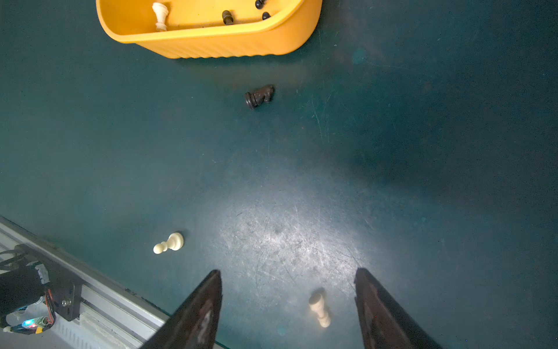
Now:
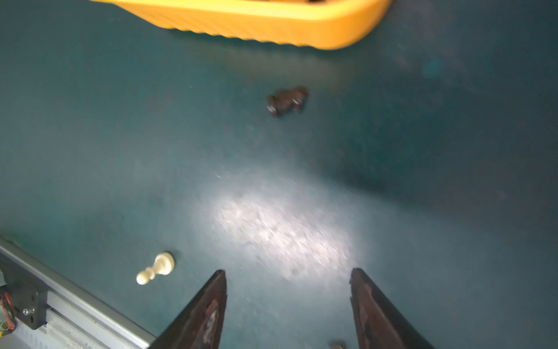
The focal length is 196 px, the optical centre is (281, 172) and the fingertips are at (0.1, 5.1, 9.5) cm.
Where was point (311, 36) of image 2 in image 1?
[268, 45]
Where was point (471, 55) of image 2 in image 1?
[383, 42]
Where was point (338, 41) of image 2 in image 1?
[289, 46]
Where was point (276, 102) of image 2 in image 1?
[251, 96]
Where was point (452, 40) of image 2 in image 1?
[368, 34]
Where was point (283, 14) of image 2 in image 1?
[242, 31]
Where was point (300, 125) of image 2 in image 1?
[271, 112]
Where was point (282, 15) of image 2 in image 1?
[242, 32]
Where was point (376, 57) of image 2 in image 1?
[319, 54]
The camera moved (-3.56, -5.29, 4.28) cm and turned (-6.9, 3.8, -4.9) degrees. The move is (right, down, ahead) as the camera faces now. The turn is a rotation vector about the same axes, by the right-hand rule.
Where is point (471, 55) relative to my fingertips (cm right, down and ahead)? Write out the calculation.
In image 1: (383, 42)
Lens distortion: small
With the camera's turn undone = (383, 42) rotated by (6.9, -3.8, 4.9) degrees = (387, 20)
Disparity in x = 387 - 471 = -84 px
Pixels from centre = 387 - 281 = 106 px
Depth = (focal length * move right - pixels from centre * move ahead) / disparity = (196 * (-3.56) - 106 * 4.28) / (-84) = (-697.76 - 453.68) / (-84) = -1151.44 / (-84) = 13.7 cm
Right of the camera: about 13.3 cm
Down from the camera: about -7.7 cm
From the fingertips = (right, down, depth) - fingertips = (13.3, -7.7, 13.7) - (0.1, 5.1, 9.5) = (13.2, -12.8, 4.2) cm
Between the fingers? no
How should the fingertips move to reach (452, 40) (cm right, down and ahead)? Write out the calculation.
In image 1: (368, 34)
Lens distortion: small
With the camera's turn undone = (368, 34) rotated by (6.9, -3.8, 4.9) degrees = (373, 9)
Disparity in x = 373 - 452 = -79 px
Pixels from centre = 373 - 281 = 92 px
Depth = (focal length * move right - pixels from centre * move ahead) / disparity = (196 * (-3.56) - 92 * 4.28) / (-79) = (-697.76 - 393.76) / (-79) = -1091.52 / (-79) = 13.8 cm
Right of the camera: about 12.0 cm
Down from the camera: about -8.7 cm
From the fingertips = (right, down, depth) - fingertips = (12.0, -8.7, 13.8) - (0.1, 5.1, 9.5) = (11.9, -13.8, 4.3) cm
Between the fingers? no
